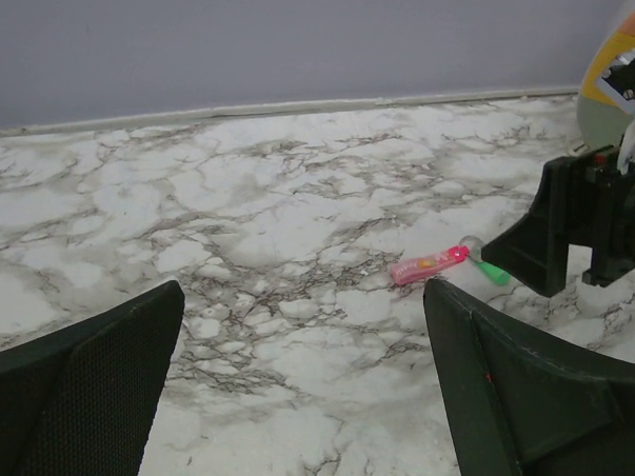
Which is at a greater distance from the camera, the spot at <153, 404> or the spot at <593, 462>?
The spot at <153, 404>
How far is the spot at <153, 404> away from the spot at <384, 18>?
Roughly 61.7 cm
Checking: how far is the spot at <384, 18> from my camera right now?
Roughly 59.4 cm
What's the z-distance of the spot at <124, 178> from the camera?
Roughly 53.4 cm
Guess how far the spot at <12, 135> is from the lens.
Roughly 59.2 cm
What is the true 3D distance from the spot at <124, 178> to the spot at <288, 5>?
Roughly 31.8 cm
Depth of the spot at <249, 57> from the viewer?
Roughly 60.3 cm
